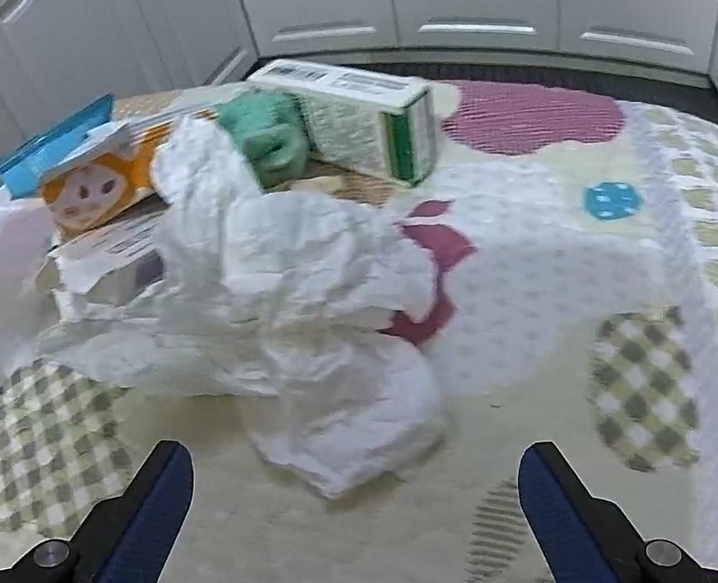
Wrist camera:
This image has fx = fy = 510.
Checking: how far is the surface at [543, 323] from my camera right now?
20 centimetres.
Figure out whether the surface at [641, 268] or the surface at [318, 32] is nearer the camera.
The surface at [641, 268].
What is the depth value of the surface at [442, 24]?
130 centimetres.
